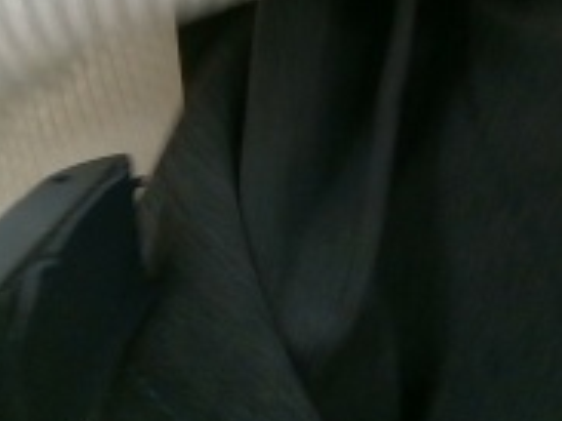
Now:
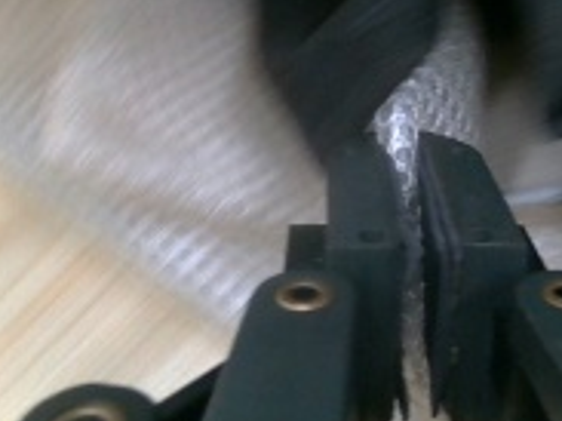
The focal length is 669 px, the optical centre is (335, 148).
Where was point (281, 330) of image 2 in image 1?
on the gripper
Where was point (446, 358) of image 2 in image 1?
on the gripper
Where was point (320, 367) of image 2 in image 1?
on the gripper
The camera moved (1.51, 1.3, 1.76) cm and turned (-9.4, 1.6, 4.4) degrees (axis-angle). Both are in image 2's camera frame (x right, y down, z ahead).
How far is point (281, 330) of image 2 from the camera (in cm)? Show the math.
Same point in image 1: it moves with the camera, so can't triangulate
Depth ~ 6.7 cm
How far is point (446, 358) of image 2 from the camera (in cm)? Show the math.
Same point in image 1: it moves with the camera, so can't triangulate
Depth ~ 8.2 cm
